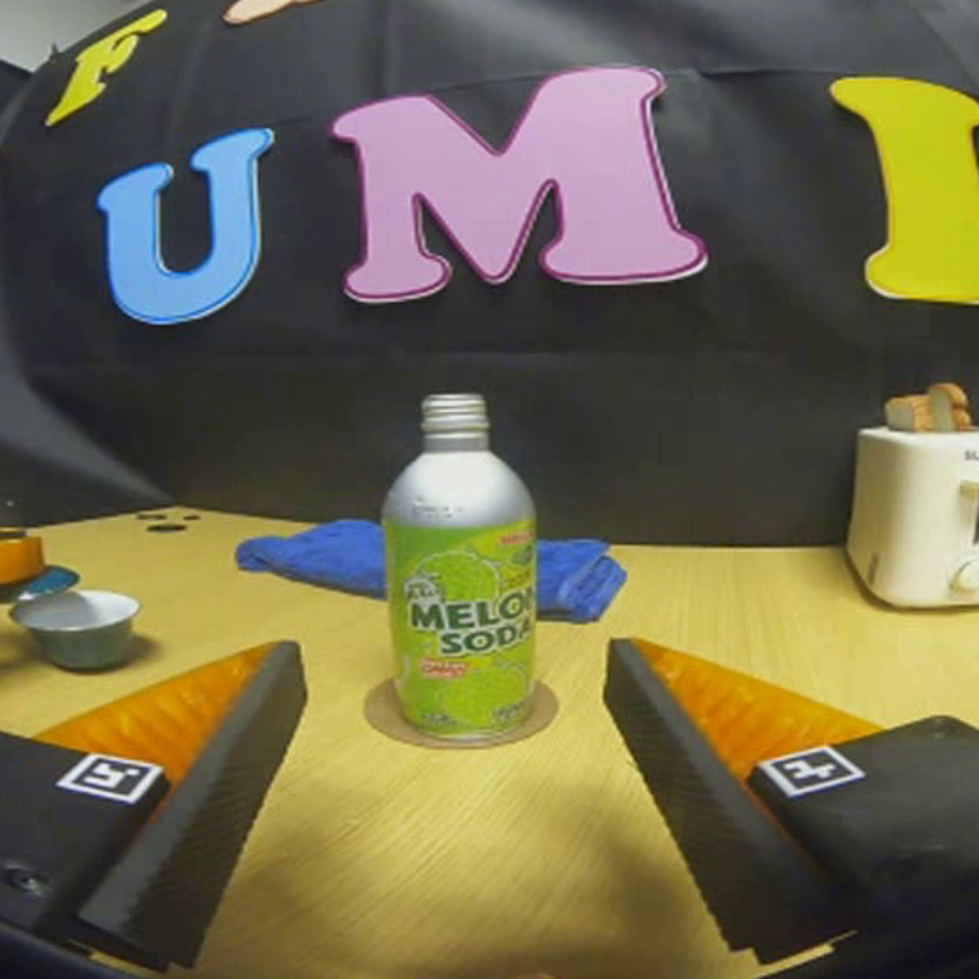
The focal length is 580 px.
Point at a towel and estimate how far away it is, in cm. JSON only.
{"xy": [324, 554], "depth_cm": 49.9}
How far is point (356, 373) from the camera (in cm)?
62.2
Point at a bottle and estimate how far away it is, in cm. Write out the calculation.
Pixel: (458, 522)
Edges: (386, 571), (535, 563)
Size in the image = sqrt((535 - 386)^2 + (571 - 563)^2) = 149 px
True size ≈ 6.6 cm
Depth = focal length * true size / size in the image = 580 * 6.6 / 149 = 25.7 cm
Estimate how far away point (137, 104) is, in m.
0.550
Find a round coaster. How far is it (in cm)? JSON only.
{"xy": [382, 711], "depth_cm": 28.0}
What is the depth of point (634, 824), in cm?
16.9
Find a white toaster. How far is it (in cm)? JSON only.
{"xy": [921, 522], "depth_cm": 28.6}
